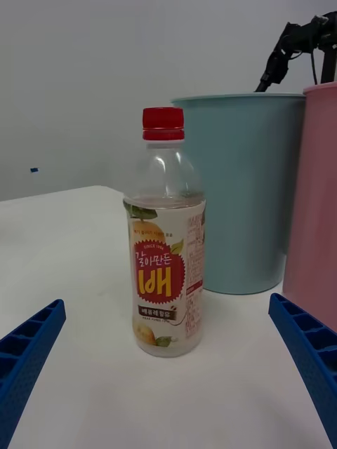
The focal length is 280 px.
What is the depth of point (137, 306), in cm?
23.8
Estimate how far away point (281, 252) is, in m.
0.333
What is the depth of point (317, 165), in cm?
20.8
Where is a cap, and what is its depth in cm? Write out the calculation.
Pixel: (154, 123)
Edge pixels: (142, 124), (183, 123)
Size in pixels = sqrt((183 - 142)^2 + (124 - 123)^2) = 41 px
Real size ≈ 2.9 cm
Distance from the camera = focal length * real size / size in pixels = 280 * 2.9 / 41 = 19.8 cm
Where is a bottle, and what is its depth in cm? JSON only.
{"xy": [165, 209], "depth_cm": 19.6}
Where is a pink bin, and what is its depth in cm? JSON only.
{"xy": [310, 276], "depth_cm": 23.0}
